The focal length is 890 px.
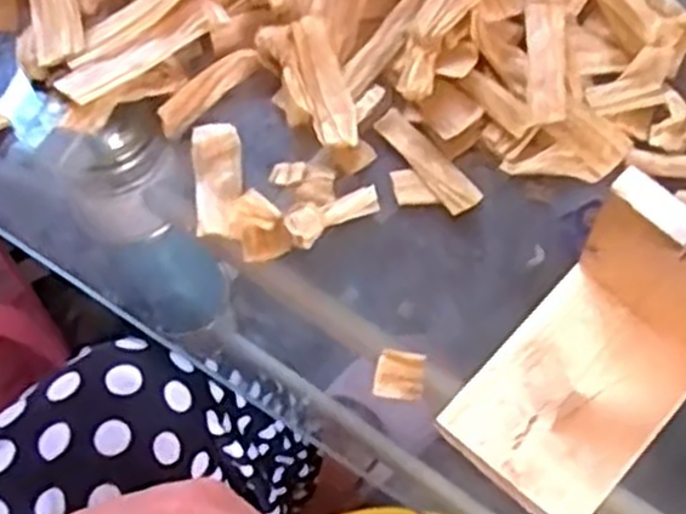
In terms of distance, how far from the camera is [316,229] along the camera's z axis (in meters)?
0.436

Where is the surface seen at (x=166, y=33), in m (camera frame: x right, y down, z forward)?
(-0.094, -0.120, 0.480)

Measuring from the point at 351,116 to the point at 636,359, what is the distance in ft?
0.625

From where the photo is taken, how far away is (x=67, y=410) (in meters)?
0.398

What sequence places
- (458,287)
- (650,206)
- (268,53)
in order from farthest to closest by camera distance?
(268,53), (458,287), (650,206)

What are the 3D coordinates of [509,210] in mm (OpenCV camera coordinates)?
(86, -24, 453)

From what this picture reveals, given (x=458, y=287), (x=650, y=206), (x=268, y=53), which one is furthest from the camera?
(x=268, y=53)

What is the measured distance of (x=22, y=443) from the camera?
0.394 meters

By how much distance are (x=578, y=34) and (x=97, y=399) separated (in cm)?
32.0

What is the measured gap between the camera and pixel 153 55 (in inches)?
18.75

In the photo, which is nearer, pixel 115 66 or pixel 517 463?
pixel 517 463

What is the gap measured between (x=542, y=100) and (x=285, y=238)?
0.490ft

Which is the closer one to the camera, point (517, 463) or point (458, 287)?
point (517, 463)

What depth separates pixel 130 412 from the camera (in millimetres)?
401

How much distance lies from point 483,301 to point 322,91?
0.142 meters

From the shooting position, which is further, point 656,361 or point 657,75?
point 657,75

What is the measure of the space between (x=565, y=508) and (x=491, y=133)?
196mm

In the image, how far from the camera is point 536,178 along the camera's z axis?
456mm

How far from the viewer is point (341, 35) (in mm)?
484

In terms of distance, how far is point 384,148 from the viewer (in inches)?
18.44

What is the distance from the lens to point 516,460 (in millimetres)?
379

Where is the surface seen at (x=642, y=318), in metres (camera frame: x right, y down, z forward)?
(0.138, 0.028, 0.402)

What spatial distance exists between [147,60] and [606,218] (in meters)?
0.252
